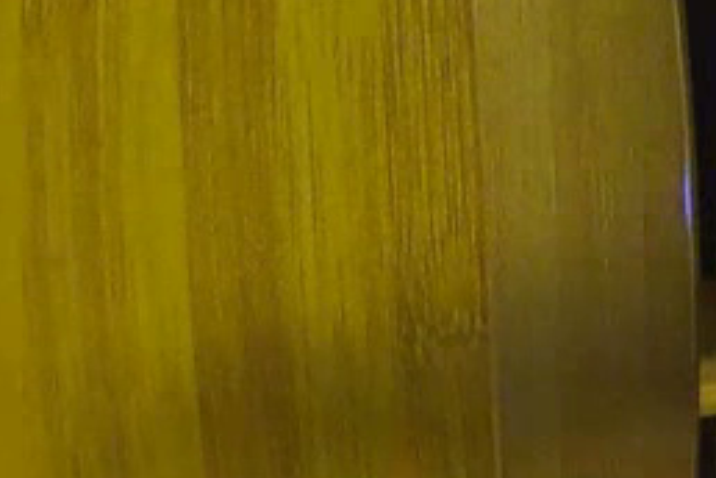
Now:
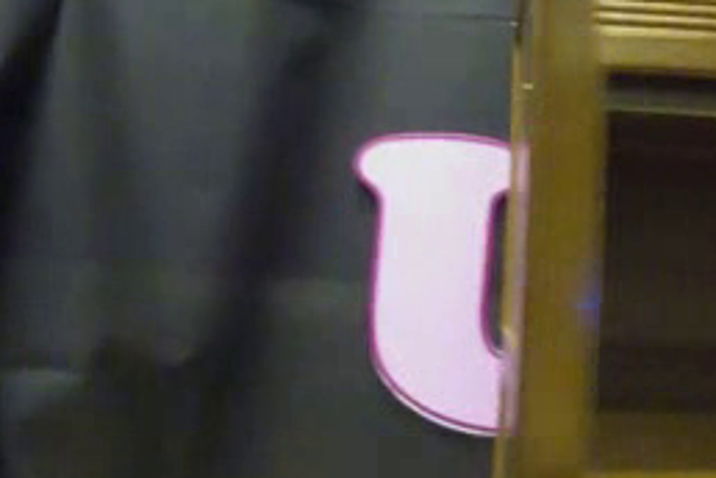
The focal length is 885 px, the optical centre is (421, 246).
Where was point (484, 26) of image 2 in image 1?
out of view
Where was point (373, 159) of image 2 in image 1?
out of view
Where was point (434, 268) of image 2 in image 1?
out of view
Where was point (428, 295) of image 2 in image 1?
out of view
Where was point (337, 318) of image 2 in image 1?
out of view
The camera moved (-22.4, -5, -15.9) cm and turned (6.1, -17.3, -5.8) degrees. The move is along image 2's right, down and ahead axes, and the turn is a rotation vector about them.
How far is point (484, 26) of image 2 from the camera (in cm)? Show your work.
Match in image 1: out of view, so can't triangulate
Depth ≈ 83.1 cm
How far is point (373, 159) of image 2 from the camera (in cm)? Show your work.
Match in image 1: out of view, so can't triangulate
Depth ≈ 82.5 cm
